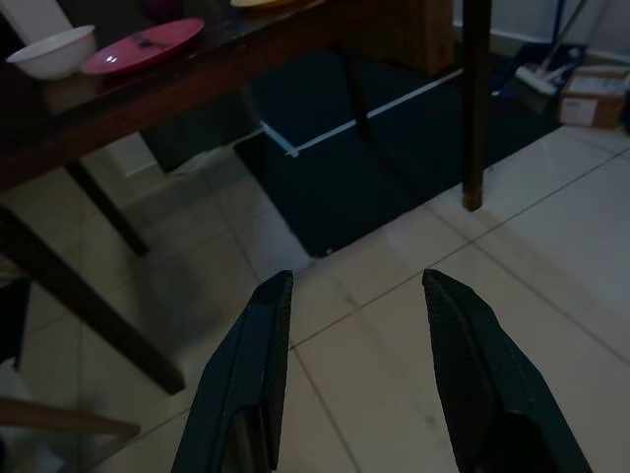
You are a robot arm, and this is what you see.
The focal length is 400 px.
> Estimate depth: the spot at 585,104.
approx. 116.7 cm
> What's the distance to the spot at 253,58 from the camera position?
approx. 61.9 cm
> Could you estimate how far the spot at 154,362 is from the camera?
approx. 89.1 cm
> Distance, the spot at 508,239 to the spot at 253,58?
approx. 74.2 cm
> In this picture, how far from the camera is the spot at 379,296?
approx. 97.2 cm
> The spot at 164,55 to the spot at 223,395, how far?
approx. 61.7 cm
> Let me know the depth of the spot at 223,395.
approx. 6.6 cm
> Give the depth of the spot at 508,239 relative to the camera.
approx. 98.3 cm
